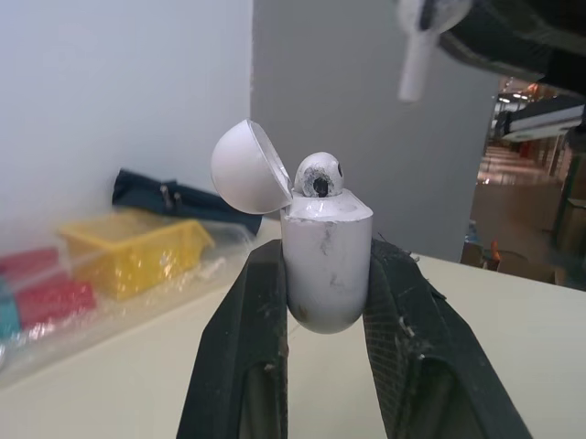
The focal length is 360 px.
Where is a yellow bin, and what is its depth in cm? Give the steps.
Pixel: (124, 251)
Edge pixels: (72, 268), (207, 233)
Apparent size = sqrt((207 - 72)^2 + (268 - 233)^2) = 139 px
Real size ≈ 19.1 cm
Depth = focal length * real size / apparent size = 360 * 19.1 / 139 = 49.5 cm
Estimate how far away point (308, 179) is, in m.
0.081
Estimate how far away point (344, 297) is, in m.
0.078
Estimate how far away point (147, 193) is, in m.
0.562
